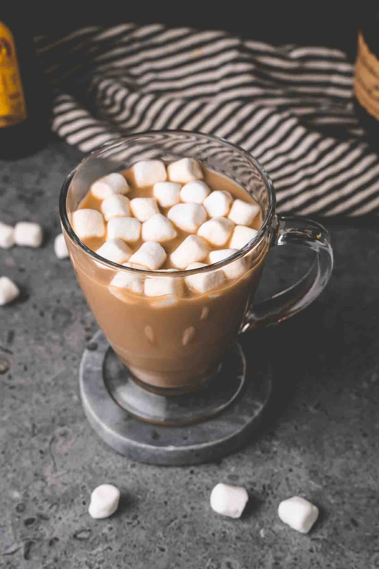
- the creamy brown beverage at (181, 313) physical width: 73 mm
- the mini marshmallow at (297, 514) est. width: 14 mm
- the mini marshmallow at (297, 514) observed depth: 459 mm
